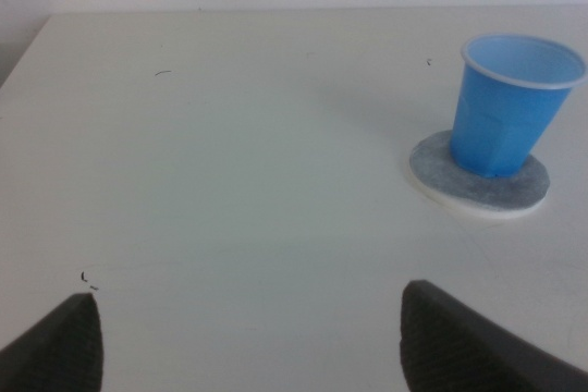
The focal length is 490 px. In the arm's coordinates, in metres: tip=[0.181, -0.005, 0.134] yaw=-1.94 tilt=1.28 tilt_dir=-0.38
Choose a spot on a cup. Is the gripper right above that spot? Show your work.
Cup: pixel (524, 70)
Spot straight below the gripper: below the picture
Gap right in the picture: about 0.178 m
Gap up in the picture: about 0.215 m
Picture right, in the arm's axes = (cos(yaw), sin(yaw)) = (cos(-1.94), sin(-1.94)) = (-0.361, -0.933)
Picture up, in the arm's axes = (-sin(yaw), cos(yaw)) = (0.933, -0.361)
Move = gap right * picture right + gap up * picture up = 0.178 * (-0.361, -0.933) + 0.215 * (0.933, -0.361) = (0.136, -0.244) m
New position = tip + move = (0.181, -0.005) + (0.136, -0.244) = (0.317, -0.249) m
Length of the move = sqrt(0.136^2 + (-0.244)^2) = 0.279 m
Lined up (within 0.02 m)? 0.279 >= 0.02, so no
